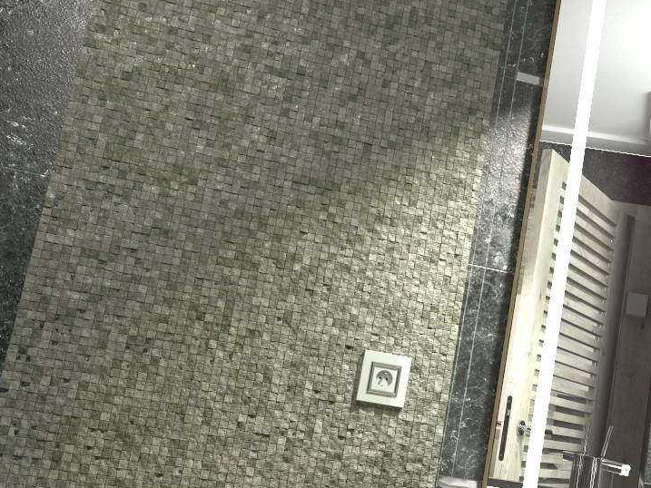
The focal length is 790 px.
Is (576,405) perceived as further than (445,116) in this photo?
No

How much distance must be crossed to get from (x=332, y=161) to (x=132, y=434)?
82 cm

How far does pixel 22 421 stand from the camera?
1.92m

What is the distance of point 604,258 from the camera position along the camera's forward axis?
2.08 m

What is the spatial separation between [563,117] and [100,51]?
120cm

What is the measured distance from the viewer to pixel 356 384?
6.56ft

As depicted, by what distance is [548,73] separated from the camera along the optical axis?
216 centimetres

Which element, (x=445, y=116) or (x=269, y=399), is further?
(x=445, y=116)

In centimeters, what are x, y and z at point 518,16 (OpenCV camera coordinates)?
(55, -65, 222)

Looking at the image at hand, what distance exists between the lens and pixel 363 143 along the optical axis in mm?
2108

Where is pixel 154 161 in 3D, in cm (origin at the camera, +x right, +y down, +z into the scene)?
(-41, -20, 204)

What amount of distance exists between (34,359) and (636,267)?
1529 mm

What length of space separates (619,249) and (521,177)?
336mm

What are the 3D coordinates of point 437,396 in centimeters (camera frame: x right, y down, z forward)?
(29, 39, 202)

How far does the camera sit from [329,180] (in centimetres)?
208

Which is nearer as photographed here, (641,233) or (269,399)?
(269,399)

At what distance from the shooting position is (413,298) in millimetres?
2052

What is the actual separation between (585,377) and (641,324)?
22 cm

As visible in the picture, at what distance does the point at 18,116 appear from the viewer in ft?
6.66

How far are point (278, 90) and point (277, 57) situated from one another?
88 millimetres

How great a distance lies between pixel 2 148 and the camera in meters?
2.01
